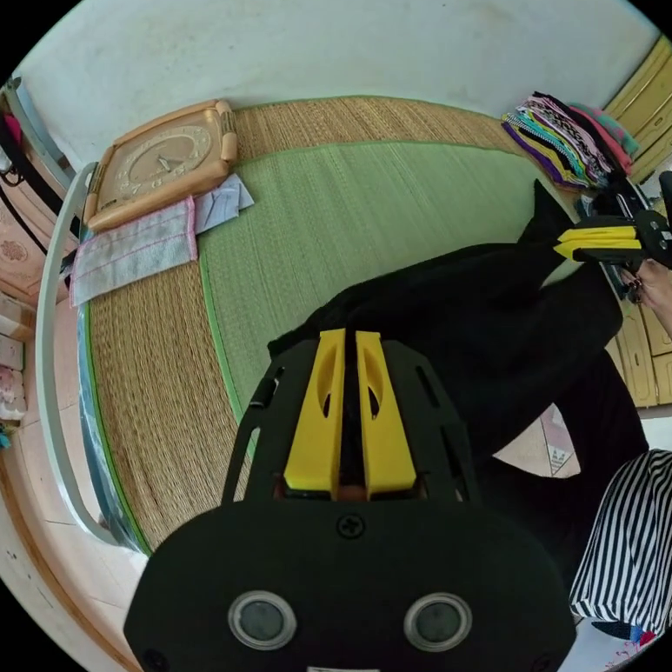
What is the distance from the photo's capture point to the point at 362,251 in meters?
0.524

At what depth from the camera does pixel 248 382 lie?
0.432 m

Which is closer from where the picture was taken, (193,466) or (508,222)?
(193,466)

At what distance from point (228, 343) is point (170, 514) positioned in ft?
1.233

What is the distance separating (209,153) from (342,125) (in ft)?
1.466

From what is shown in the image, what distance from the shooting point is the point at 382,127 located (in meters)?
0.670

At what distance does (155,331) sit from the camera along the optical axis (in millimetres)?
438

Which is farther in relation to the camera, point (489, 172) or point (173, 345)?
point (489, 172)

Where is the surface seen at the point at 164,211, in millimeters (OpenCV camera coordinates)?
(-438, -315, 489)

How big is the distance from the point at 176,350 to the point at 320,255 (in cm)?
35.9

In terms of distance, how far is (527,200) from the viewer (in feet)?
2.214

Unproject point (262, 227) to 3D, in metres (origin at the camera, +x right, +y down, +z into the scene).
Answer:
(-0.170, -0.249, 0.518)

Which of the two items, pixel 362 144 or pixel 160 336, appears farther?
pixel 362 144

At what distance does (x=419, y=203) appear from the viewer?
1.914 feet

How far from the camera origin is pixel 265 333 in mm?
458

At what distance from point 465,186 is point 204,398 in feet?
3.021

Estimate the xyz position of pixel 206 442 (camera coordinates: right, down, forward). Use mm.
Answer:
(-245, 197, 396)

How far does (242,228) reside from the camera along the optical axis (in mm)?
514

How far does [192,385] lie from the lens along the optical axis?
421 mm

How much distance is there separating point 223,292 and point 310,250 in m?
0.204

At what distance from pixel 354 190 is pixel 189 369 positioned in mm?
569
